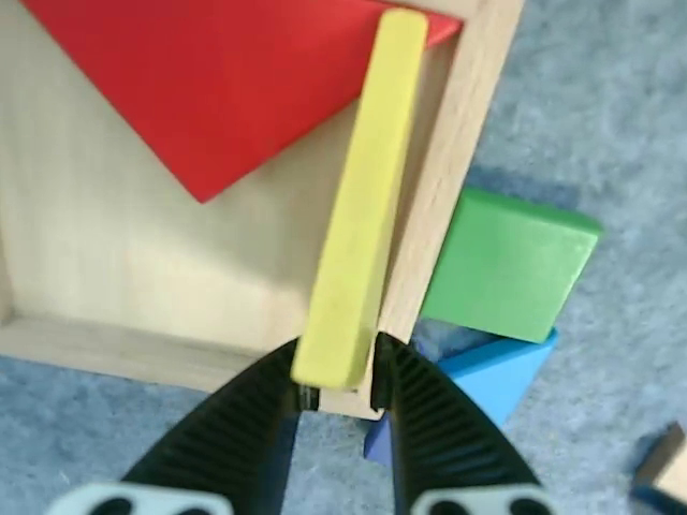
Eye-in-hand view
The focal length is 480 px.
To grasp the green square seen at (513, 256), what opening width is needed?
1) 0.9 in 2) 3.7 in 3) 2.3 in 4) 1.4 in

4

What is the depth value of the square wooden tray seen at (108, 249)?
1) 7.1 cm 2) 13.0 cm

2

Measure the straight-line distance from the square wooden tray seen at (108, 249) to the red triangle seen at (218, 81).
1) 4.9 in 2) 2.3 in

2

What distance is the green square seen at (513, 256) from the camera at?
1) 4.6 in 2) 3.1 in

1

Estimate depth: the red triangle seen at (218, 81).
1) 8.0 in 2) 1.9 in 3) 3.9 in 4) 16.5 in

3

